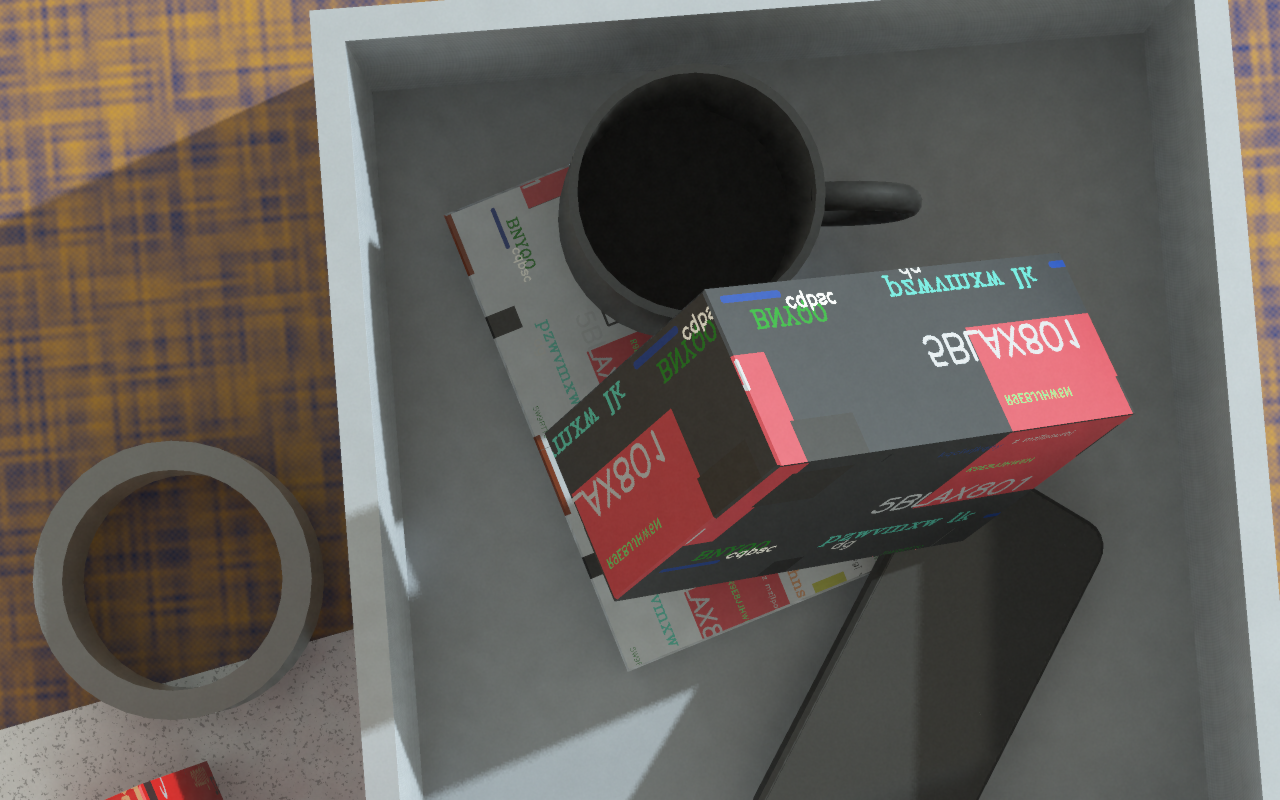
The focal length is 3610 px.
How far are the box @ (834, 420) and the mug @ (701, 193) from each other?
0.18 m
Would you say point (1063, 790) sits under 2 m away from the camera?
yes
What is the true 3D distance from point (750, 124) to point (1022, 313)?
0.13 m
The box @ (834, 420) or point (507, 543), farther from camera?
point (507, 543)
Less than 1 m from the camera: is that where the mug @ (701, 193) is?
no
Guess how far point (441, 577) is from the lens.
1.29 m
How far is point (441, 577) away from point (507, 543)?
0.03 m
